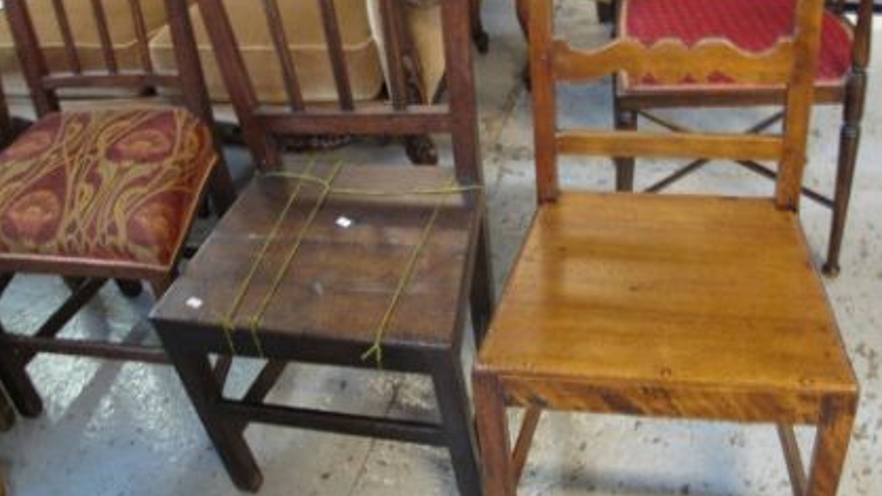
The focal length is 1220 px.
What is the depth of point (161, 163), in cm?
213.4
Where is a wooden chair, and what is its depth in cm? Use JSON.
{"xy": [665, 260], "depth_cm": 179.8}
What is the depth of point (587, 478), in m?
2.086
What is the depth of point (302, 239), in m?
1.949
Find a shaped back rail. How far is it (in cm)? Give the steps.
Position in the image: (672, 53)
Edge pixels: (530, 26), (817, 45)
Span in pixels = sqrt((817 - 530)^2 + (45 - 26)^2) = 288 px
True span: about 41.5 cm
Distance from the camera = focal length * true span / span in pixels = 1220 * 41.5 / 288 = 175.8 cm
